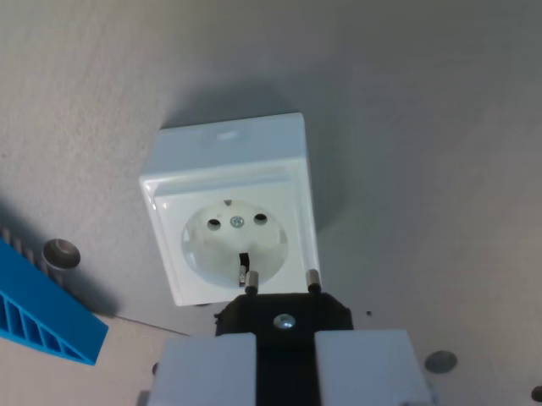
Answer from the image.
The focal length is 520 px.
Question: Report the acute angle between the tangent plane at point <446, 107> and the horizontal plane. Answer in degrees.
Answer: about 0 degrees

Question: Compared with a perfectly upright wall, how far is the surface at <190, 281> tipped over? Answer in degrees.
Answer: about 83 degrees

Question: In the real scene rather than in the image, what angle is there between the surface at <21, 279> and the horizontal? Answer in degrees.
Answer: about 89 degrees

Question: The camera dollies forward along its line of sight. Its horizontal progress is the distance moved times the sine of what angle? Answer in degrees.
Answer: about 29 degrees

